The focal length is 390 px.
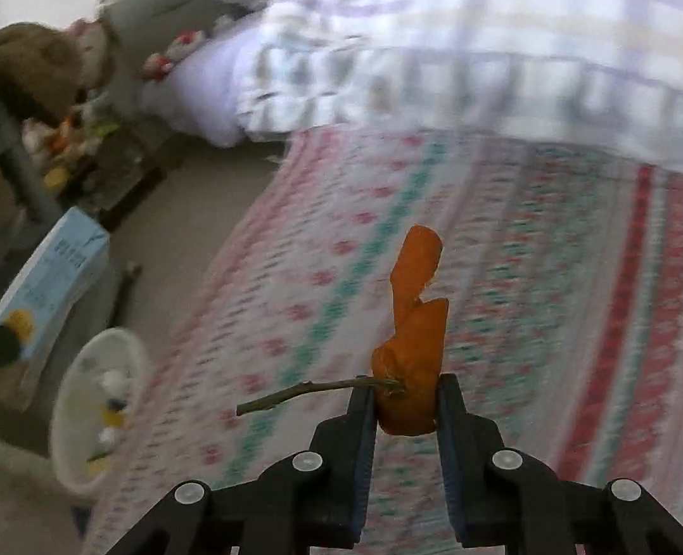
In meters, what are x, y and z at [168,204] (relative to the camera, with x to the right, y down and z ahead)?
(-0.662, -0.274, 1.367)

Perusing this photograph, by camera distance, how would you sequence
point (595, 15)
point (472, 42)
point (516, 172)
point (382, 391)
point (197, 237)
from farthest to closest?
point (197, 237)
point (516, 172)
point (472, 42)
point (595, 15)
point (382, 391)

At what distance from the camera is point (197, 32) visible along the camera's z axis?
1.110 meters

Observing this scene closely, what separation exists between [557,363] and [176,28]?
1745 mm

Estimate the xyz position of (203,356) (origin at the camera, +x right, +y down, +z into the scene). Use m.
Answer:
(-0.106, 0.058, 0.280)

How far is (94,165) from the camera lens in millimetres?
1463

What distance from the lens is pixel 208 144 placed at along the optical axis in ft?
5.124

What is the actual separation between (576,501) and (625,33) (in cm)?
21.8

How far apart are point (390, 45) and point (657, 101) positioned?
20.9 cm

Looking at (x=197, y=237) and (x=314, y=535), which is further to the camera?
(x=197, y=237)

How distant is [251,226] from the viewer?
35.4 cm

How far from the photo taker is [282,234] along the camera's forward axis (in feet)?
1.058

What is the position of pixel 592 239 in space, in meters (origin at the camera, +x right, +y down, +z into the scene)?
(0.143, -0.023, 0.192)

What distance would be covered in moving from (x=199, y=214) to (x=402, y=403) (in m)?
1.217

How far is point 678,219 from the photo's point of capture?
0.168 m

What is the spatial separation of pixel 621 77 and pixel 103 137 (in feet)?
5.754

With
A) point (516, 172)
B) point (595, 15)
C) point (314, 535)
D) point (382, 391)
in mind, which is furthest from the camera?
point (516, 172)

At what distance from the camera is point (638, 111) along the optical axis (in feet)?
0.499

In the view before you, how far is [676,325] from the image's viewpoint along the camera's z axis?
14.0cm

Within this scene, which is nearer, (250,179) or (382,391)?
(382,391)

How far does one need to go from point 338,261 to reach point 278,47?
10.59 inches

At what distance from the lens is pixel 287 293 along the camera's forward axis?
27.8 cm

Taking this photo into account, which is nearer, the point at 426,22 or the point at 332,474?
the point at 332,474
